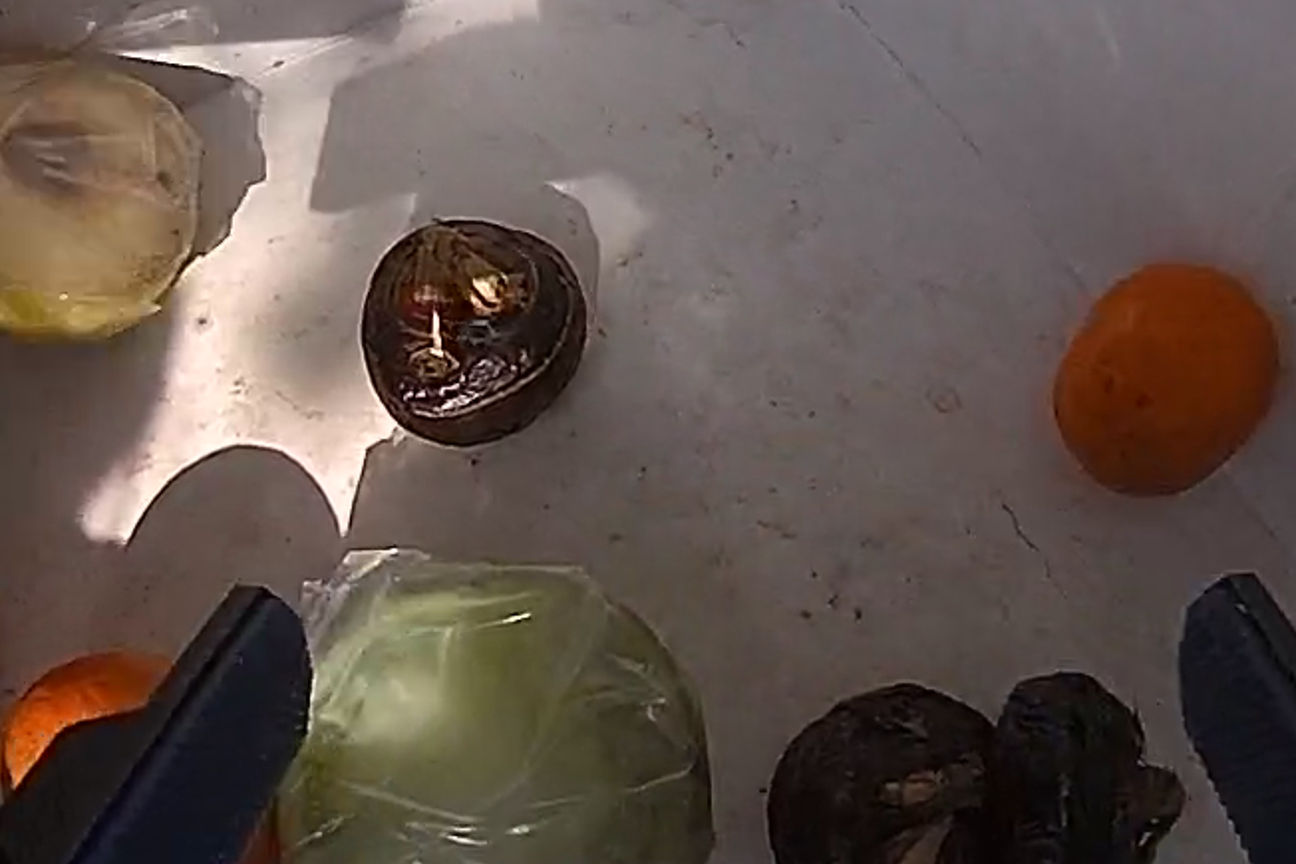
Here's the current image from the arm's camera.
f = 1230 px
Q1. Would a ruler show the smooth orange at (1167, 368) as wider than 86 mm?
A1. nope

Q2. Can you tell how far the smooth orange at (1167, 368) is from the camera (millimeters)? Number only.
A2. 199

